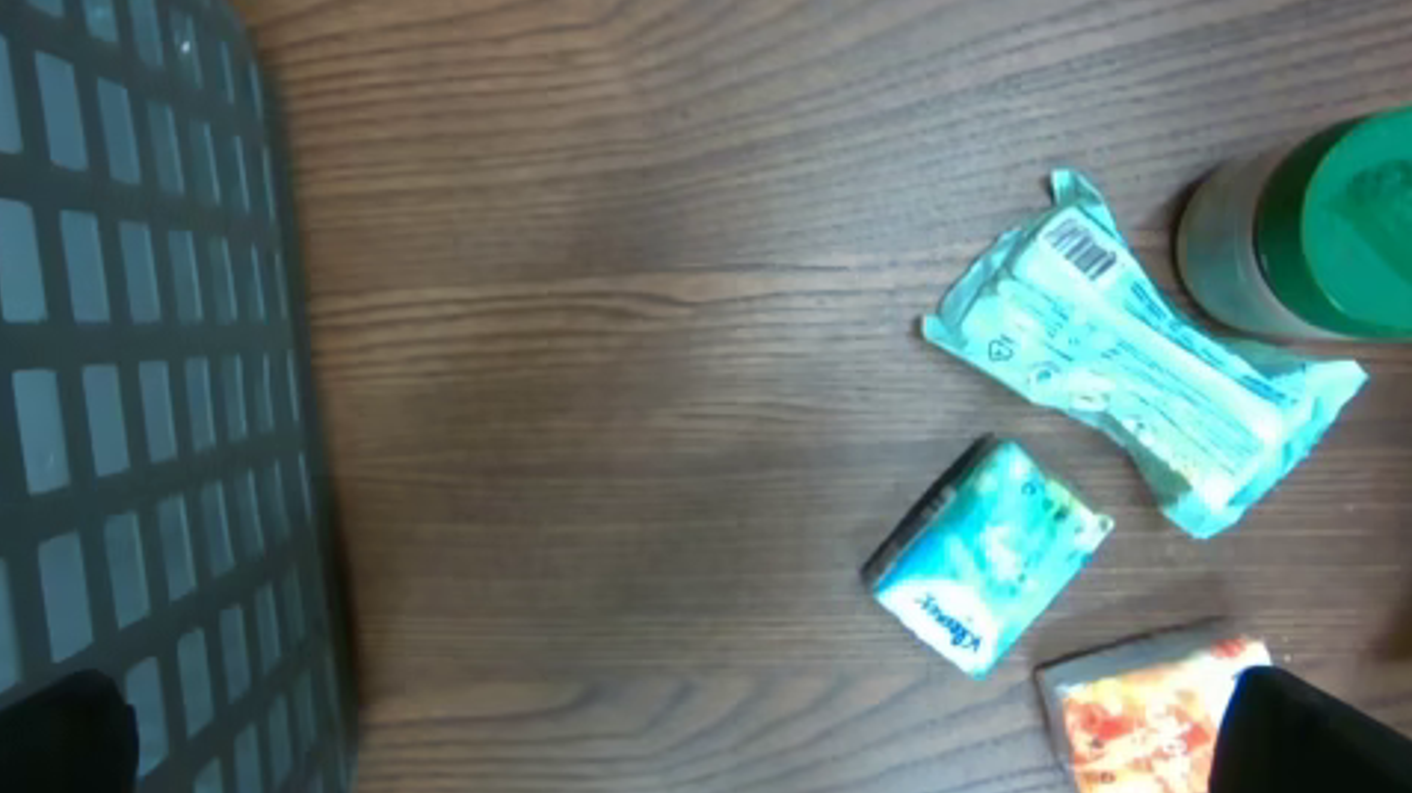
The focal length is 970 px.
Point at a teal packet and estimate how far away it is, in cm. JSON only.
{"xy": [1218, 409], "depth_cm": 32.0}
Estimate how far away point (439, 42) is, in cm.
37.8
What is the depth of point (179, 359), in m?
0.263
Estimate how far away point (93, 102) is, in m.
0.233
